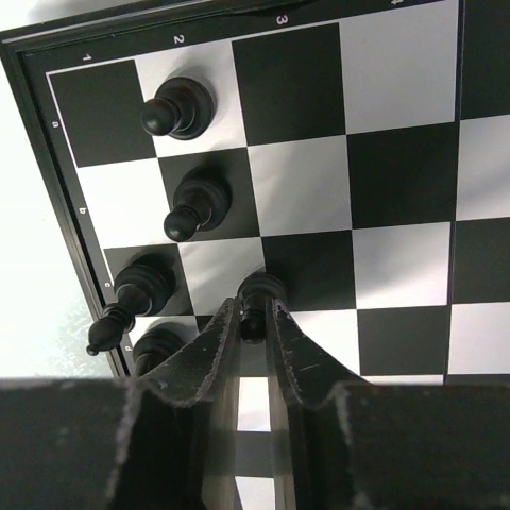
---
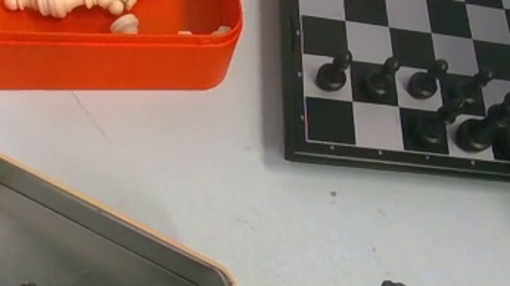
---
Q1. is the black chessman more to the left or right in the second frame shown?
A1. right

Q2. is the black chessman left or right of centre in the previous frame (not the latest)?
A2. left

